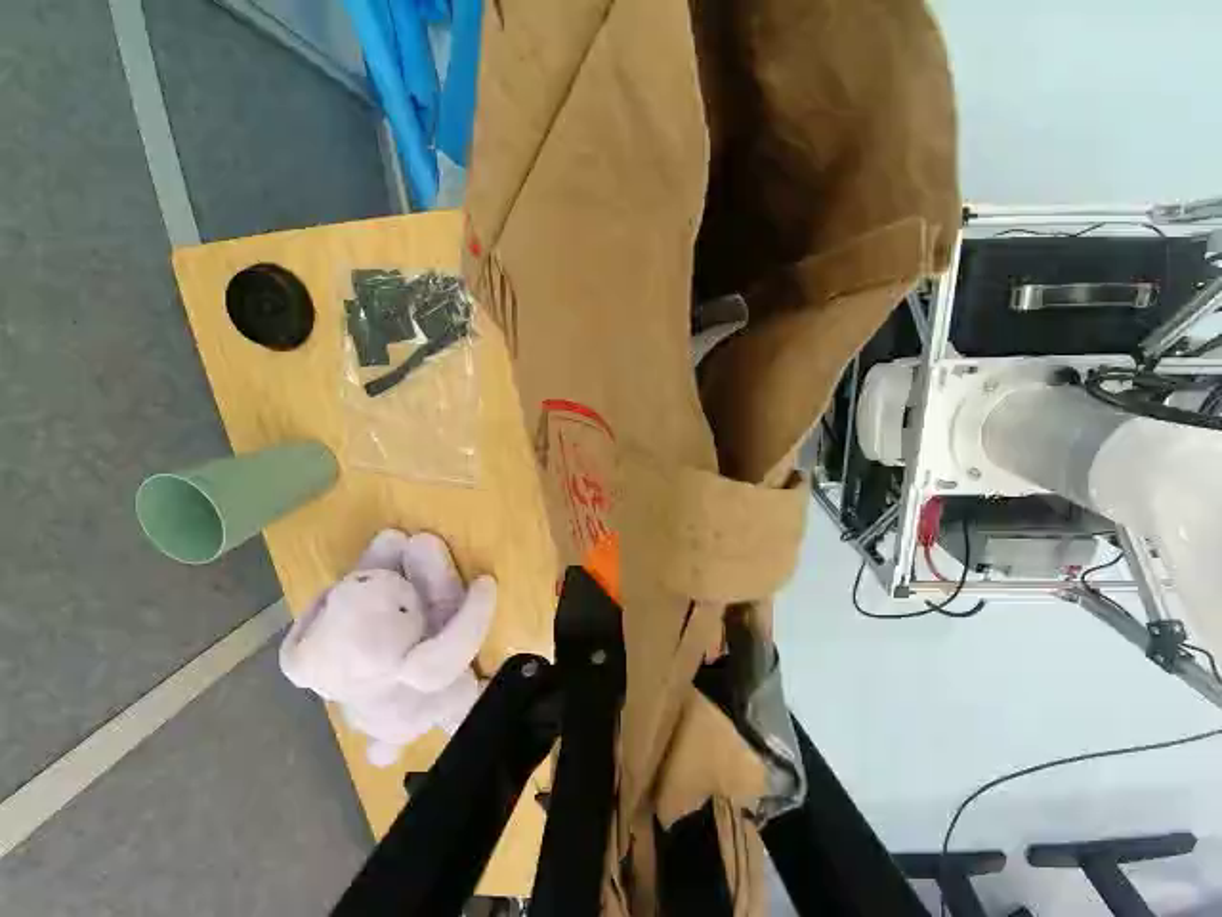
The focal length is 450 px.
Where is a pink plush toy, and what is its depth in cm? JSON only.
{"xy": [384, 644], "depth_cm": 44.7}
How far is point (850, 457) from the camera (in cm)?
86.1
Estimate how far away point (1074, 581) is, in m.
0.675
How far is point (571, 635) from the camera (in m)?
0.136
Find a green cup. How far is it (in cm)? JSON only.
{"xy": [197, 514], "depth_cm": 45.0}
